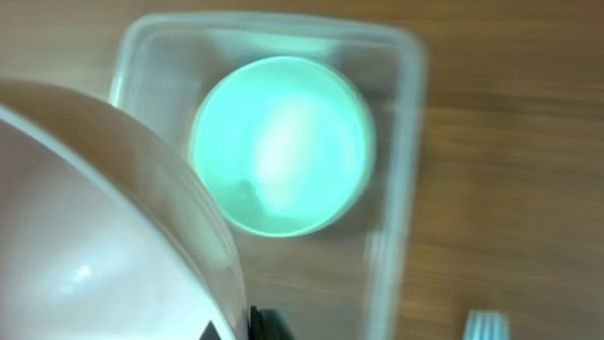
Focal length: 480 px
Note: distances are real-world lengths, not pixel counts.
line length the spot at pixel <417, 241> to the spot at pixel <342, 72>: 0.138 m.
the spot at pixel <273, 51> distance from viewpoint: 0.384 m.
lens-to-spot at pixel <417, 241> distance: 0.355 m.
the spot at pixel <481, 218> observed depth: 0.351 m.
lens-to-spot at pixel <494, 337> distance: 0.341 m.
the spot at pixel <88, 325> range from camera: 0.134 m.
